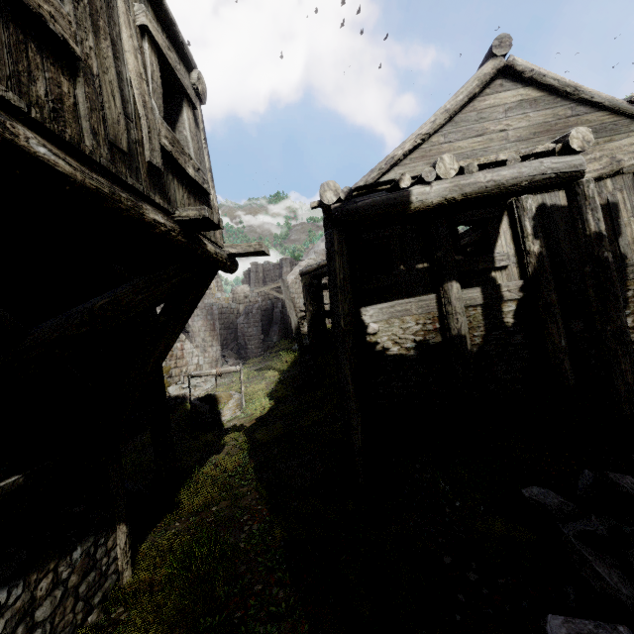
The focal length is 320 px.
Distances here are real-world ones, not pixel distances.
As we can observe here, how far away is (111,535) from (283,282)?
10.3 metres

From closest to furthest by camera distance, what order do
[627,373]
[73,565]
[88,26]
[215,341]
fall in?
[88,26], [73,565], [627,373], [215,341]

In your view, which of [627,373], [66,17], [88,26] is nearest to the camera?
[66,17]

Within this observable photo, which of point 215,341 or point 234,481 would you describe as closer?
point 234,481

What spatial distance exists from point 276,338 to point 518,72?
22.8 m

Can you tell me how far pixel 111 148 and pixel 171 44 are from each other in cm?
284

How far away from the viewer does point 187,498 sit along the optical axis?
23.1ft

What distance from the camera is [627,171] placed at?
7465 mm

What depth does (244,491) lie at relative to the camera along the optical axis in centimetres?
696

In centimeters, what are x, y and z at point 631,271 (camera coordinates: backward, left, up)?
(-740, -734, 105)

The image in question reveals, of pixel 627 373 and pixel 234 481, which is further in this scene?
pixel 234 481

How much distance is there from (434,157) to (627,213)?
466 cm

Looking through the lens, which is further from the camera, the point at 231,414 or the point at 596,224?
the point at 231,414

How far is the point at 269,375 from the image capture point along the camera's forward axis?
17062 millimetres

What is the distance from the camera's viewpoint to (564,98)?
7633mm

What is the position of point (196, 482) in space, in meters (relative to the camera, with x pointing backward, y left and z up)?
(-7.85, 2.98, -4.11)

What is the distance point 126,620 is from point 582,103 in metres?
13.2

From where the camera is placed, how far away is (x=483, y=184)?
5.71 meters

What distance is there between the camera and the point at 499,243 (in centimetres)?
772

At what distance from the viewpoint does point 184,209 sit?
321 cm

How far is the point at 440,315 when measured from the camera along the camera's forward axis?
7.80 meters

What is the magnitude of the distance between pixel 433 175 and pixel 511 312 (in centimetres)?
404

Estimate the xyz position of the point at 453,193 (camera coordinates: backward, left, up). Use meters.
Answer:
(-5.77, -2.48, 2.25)
